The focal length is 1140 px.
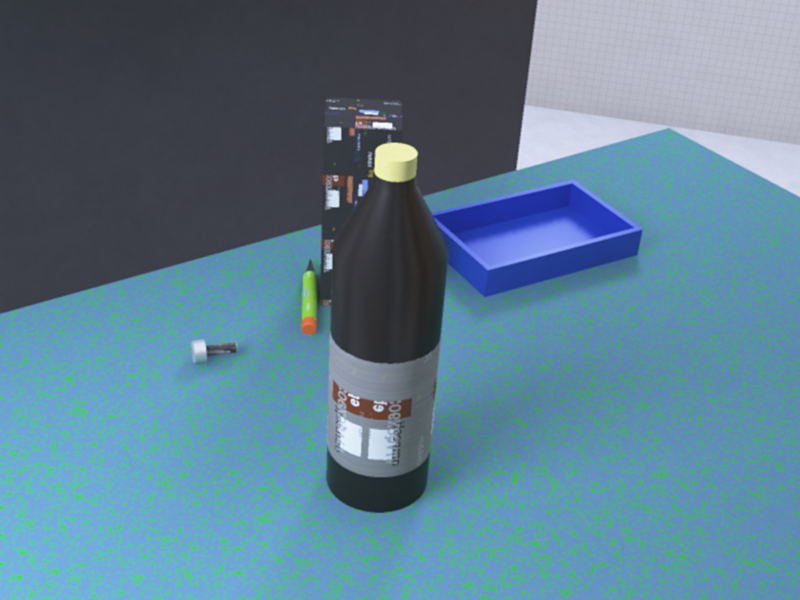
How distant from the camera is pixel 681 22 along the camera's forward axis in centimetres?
349.5

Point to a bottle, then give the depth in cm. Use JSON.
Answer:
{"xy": [385, 340], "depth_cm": 85.3}

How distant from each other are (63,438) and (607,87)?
2.935 meters

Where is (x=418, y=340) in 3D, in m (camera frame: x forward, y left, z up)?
(0.862, -0.014, -0.031)

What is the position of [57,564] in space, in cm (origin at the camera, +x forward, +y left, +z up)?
(88.3, 26.6, -20.5)

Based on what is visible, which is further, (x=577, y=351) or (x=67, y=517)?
(x=577, y=351)

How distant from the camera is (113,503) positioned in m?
0.942

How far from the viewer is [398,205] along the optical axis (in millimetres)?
817

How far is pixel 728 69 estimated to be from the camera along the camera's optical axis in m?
3.538

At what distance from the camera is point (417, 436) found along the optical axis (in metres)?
0.920

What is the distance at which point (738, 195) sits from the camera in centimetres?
146.9

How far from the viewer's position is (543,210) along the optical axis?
4.576 ft

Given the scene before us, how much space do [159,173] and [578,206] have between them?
0.578m

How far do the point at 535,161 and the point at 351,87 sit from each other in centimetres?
179.4

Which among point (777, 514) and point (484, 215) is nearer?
point (777, 514)

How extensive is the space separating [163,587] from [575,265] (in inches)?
24.26

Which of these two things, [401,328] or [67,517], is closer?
[401,328]

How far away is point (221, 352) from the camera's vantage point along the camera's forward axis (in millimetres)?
1108

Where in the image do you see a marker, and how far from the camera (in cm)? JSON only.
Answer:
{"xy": [309, 301], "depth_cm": 118.1}
